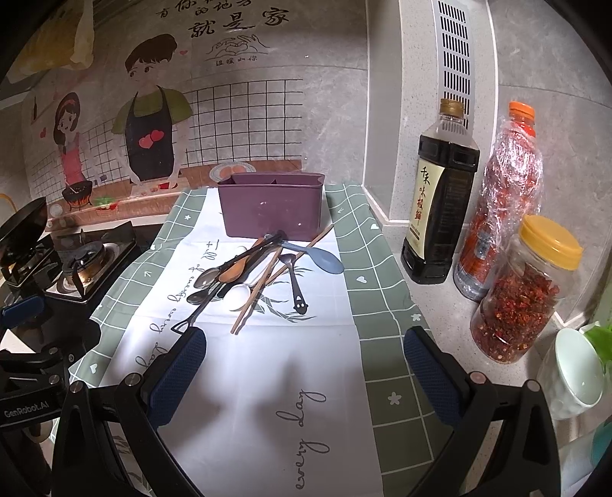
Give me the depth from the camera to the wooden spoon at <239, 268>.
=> 332mm.
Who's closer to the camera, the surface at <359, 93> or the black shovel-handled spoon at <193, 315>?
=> The black shovel-handled spoon at <193, 315>.
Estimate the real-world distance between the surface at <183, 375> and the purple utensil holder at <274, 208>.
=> 343mm.
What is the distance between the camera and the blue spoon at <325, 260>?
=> 375mm.
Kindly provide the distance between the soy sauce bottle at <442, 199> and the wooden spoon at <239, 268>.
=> 292mm.
